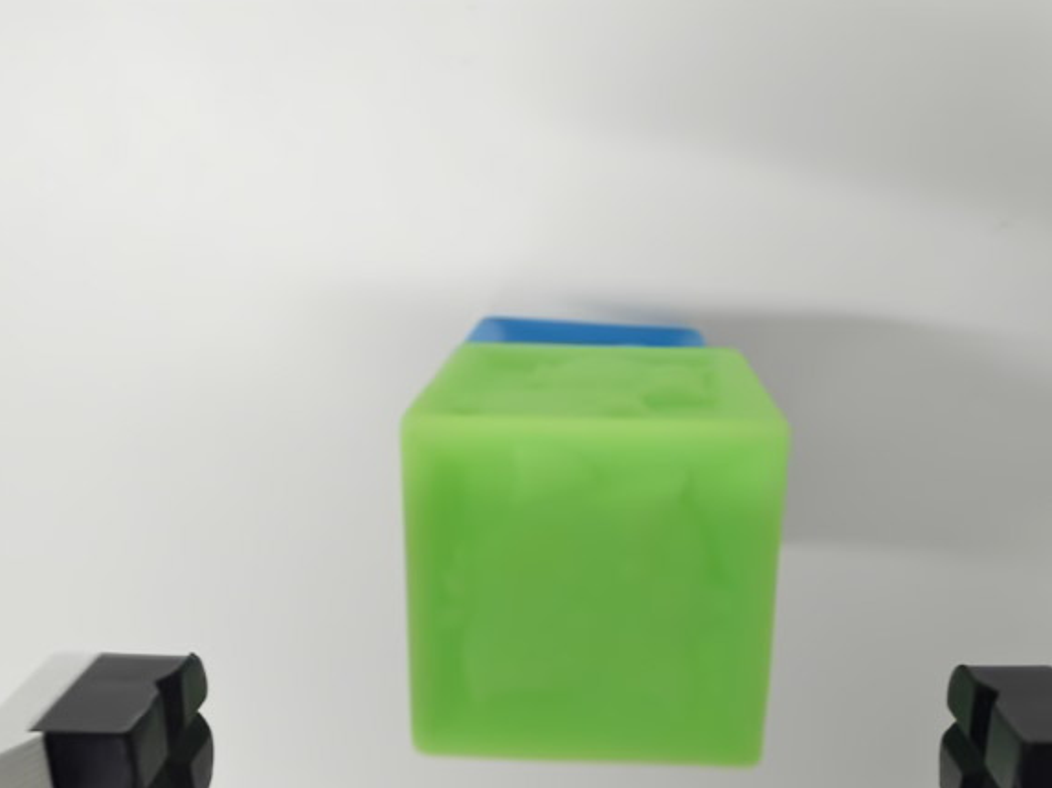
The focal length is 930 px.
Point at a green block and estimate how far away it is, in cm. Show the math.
Position in the image: (592, 487)
Edge pixels: (407, 549), (775, 556)
Size in pixels = √((775 − 407)² + (556 − 549)²) = 368 px
Actual size ≈ 5.2 cm
Distance = focal length × actual size / size in pixels = 930 × 5.2 / 368 = 13.1 cm
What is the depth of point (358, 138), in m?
0.218
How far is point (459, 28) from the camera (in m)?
0.211
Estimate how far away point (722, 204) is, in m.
0.221
